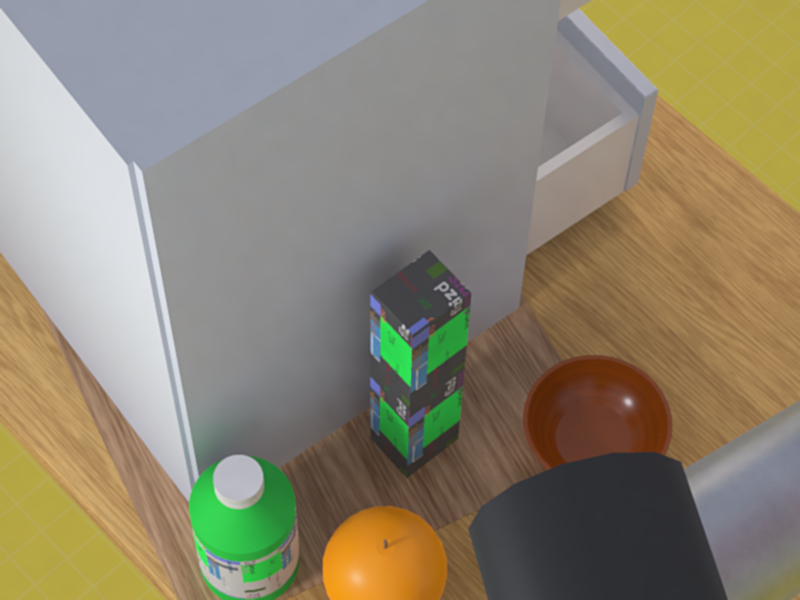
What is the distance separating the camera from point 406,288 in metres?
1.185

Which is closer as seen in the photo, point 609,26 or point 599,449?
point 599,449

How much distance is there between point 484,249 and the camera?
4.259ft

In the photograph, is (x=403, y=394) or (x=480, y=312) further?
(x=480, y=312)

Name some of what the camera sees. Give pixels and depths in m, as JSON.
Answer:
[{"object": "box", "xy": [417, 362], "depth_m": 1.207}]

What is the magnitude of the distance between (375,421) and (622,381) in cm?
17.4

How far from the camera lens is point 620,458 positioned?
2.836ft

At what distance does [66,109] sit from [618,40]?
1.643 m

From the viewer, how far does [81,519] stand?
224.2 cm

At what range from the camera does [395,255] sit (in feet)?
3.994

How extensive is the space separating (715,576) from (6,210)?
628 mm

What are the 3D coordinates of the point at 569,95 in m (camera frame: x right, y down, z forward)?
(0.120, -0.145, 1.415)

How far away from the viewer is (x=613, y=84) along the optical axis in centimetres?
136.7

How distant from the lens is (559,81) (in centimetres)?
141.6

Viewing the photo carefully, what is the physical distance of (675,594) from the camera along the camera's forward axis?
0.837 m

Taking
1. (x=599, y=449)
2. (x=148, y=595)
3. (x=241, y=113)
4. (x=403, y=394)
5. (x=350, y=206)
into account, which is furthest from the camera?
(x=148, y=595)

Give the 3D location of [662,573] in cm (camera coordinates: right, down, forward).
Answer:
(11.0, 11.5, 84.0)

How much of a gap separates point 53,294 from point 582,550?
59.7cm
